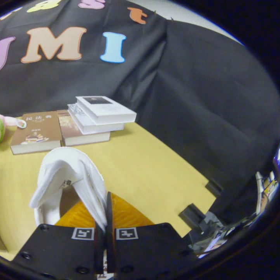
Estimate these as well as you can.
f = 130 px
### Report the depth value at the wooden table at 149,171. Report lengths in millimetres.
362mm.

### how far is it the point at 43,75 to the wooden table at 149,171
Report lengths in millimetres.
705mm.

### depth check: the point at 183,227 vs the point at 159,55, which is farther
The point at 159,55.

### Which has more distance from the camera: the point at 136,102 or the point at 43,75?
The point at 136,102.

### Find the real distance, not the image one, between the point at 136,102 and the point at 183,110. Report lengths in millimetres.
318mm.

### Compute the depth of the point at 39,64 in camera coordinates. Report lengths in millimetres.
382mm.

